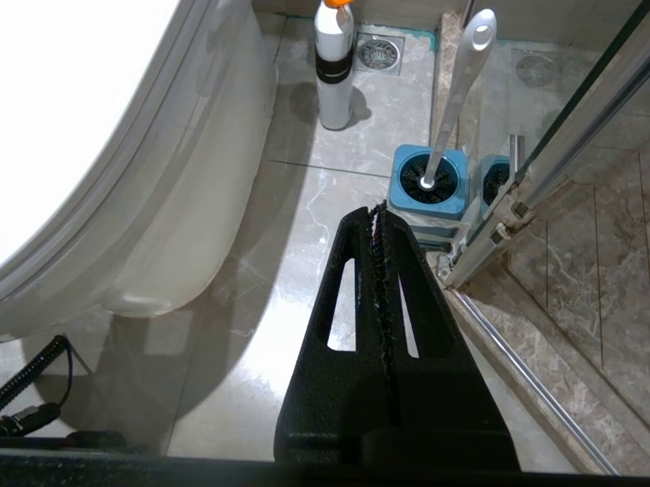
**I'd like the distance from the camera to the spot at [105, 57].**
0.327 metres.

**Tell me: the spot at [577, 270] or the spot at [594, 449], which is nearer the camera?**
The spot at [594, 449].

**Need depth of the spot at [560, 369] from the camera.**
0.597 metres.

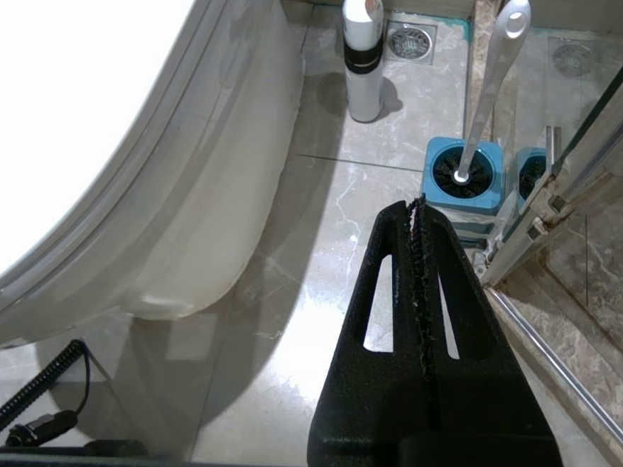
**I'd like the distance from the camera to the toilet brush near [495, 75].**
0.380 metres.

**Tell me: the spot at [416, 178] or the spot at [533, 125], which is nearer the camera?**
The spot at [533, 125].

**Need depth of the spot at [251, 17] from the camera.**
0.459 metres.

